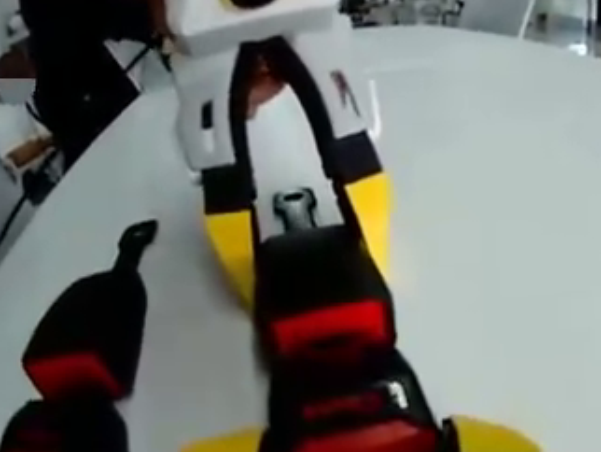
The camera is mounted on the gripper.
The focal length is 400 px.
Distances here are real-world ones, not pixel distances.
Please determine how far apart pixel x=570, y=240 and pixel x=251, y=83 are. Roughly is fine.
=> 20 cm
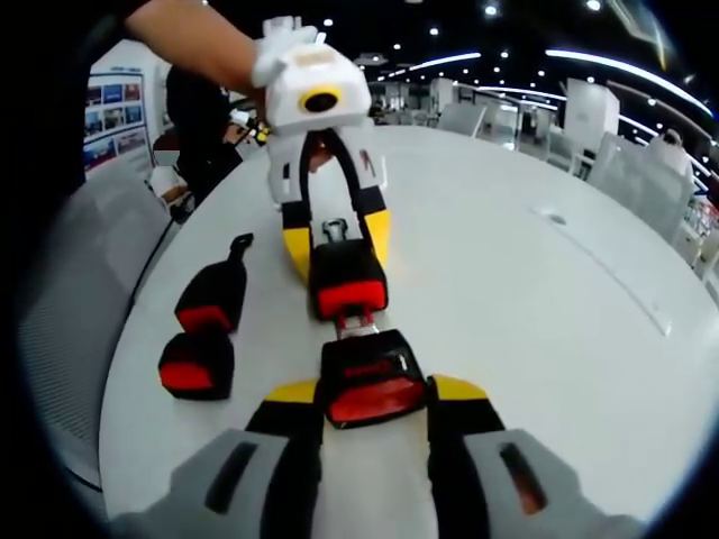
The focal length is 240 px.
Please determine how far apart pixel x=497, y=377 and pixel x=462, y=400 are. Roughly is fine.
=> 6 cm
